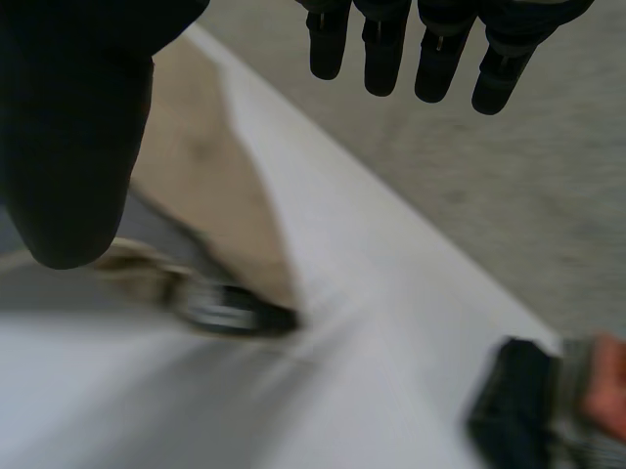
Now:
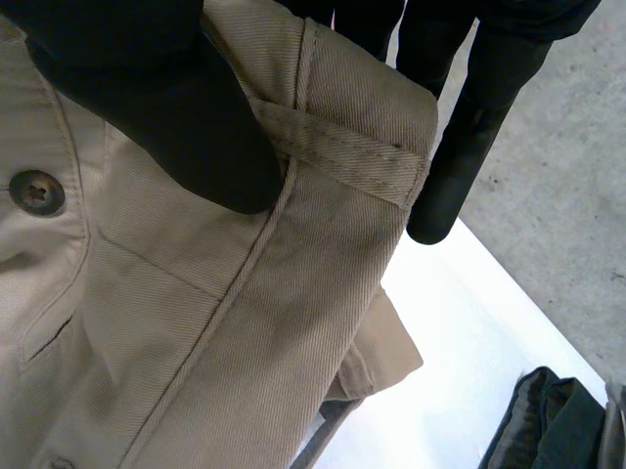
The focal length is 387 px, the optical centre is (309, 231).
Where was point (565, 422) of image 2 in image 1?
[527, 368]
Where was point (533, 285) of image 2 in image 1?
[503, 276]
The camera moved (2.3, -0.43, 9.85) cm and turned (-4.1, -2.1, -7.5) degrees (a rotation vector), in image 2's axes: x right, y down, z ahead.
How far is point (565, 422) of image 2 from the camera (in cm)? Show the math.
In image 1: (527, 368)
Lens distortion: small
With the camera's turn undone = (527, 368) rotated by (4.1, 2.1, 7.5) degrees = (522, 368)
Shift in y = 368 - 422 = -54 px
Pixels from centre = 368 - 231 = 137 px
Depth = (focal length · move down - pixels from centre · move ahead) / shift = (387 · (-0.43) - 137 · 9.85) / (-54) = (-166.41 - 1349.45) / (-54) = -1515.86 / (-54) = 28.1 cm
